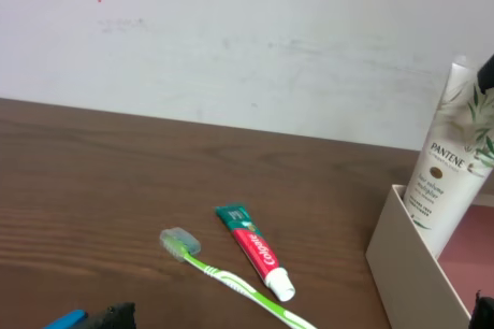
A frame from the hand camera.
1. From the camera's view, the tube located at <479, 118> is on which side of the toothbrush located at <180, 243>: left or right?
right
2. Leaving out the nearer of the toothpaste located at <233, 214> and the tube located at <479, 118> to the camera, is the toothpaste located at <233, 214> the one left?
yes
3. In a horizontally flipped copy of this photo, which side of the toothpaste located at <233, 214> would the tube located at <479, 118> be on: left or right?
left
